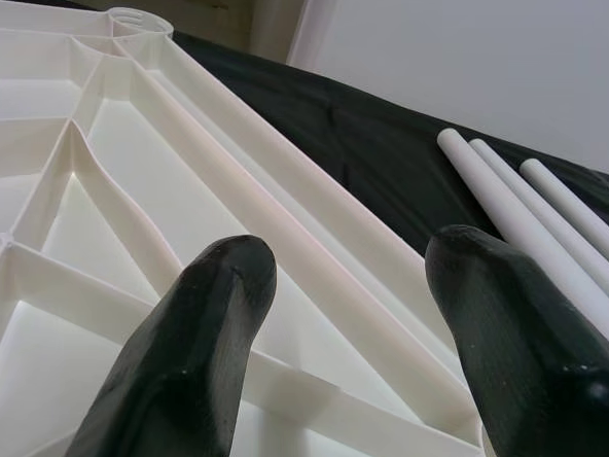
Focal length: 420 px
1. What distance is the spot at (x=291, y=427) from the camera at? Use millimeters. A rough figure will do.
141
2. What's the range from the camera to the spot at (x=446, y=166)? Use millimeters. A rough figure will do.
400
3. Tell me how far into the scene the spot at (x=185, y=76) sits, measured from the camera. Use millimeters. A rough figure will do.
303
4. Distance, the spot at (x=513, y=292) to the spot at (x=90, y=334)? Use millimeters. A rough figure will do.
134
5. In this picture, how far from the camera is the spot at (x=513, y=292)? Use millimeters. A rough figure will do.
66
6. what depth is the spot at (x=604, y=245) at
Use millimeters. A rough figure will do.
367
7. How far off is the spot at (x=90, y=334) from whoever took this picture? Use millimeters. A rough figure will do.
142
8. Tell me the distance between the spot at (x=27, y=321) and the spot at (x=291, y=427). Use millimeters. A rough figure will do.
95
